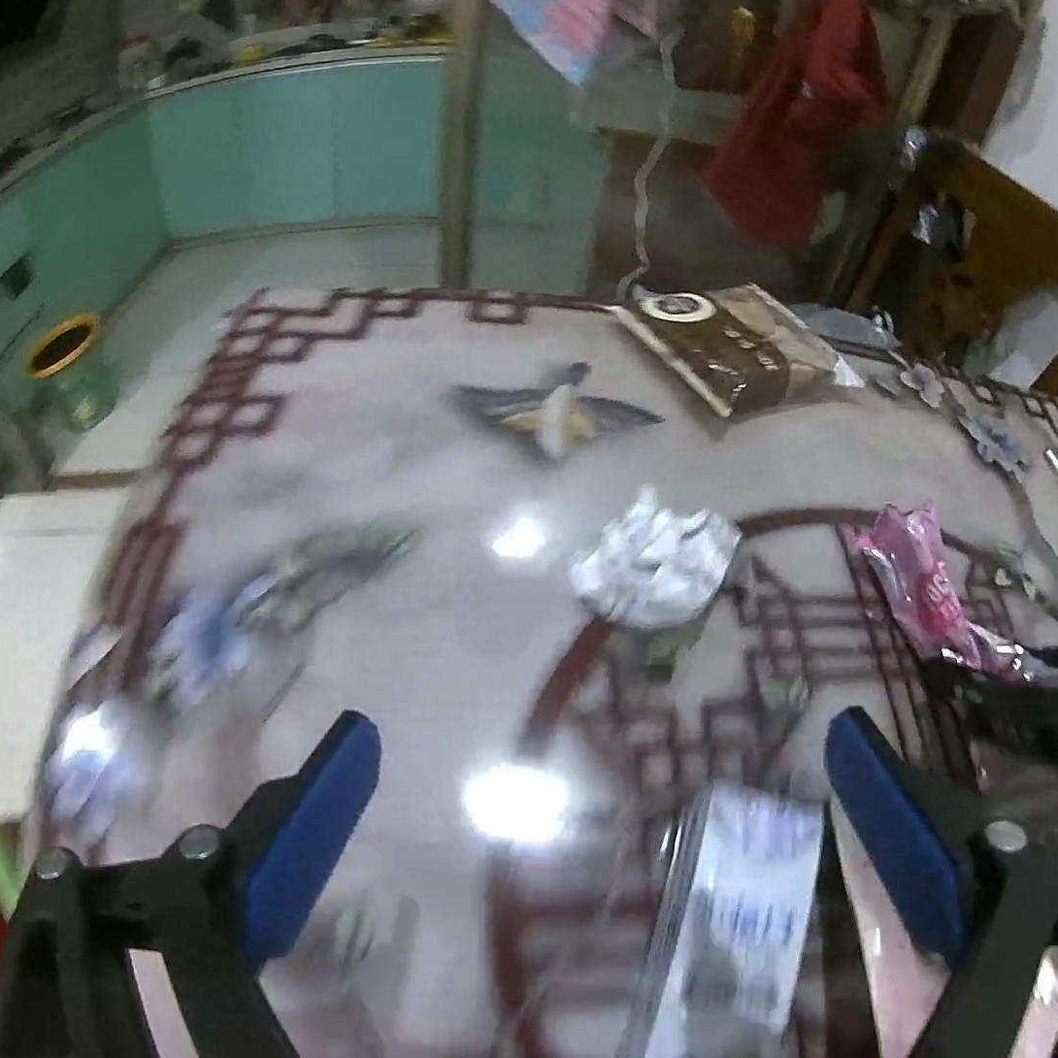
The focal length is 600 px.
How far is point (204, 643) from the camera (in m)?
0.23
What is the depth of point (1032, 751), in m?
0.18
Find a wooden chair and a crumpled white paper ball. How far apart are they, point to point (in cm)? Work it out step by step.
Wooden chair: at (1027, 271), depth ≈ 55.5 cm
Crumpled white paper ball: at (654, 563), depth ≈ 25.6 cm
Gap across the image ≈ 62.6 cm
Depth gap = 55.5 - 25.6 = 29.9 cm
Straight-line distance = √(gap across the image² + depth gap²) = √(62.6² + 29.9²) = 69.4 cm
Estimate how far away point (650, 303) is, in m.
0.41
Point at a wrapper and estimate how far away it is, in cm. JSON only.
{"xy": [916, 574], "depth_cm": 28.8}
